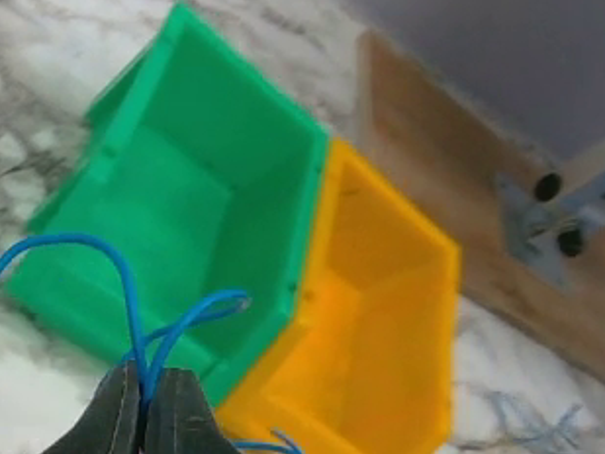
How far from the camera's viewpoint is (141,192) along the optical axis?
442 mm

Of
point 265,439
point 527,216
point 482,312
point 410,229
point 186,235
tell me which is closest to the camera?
point 265,439

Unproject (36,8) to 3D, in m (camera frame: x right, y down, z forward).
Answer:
(-0.159, -0.131, 0.452)

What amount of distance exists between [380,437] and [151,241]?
173 mm

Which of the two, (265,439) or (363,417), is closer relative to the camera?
(265,439)

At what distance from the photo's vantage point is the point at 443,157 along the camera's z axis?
71.2cm

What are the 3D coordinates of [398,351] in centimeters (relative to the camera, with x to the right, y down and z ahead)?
(5.8, 7.7, 48.1)

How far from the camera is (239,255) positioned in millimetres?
432

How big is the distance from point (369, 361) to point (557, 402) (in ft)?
0.902

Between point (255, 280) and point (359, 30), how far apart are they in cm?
40.3

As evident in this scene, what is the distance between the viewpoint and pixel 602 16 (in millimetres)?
798

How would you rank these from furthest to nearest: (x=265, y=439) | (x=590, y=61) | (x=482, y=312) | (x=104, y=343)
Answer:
(x=590, y=61) → (x=482, y=312) → (x=265, y=439) → (x=104, y=343)

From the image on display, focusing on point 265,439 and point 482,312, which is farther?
point 482,312

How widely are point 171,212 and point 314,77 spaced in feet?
0.778

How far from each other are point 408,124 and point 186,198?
0.946 ft

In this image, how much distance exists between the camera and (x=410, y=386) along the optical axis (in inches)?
17.89

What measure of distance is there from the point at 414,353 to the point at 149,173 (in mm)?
191

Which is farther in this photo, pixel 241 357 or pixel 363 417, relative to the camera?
pixel 363 417

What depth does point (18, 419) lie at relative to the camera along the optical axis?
0.328 metres

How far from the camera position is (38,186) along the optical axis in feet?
1.293

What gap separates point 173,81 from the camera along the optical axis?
0.440 metres

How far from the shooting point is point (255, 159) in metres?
0.476

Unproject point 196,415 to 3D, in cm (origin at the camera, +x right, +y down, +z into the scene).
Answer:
(-1.6, 2.8, 11.1)
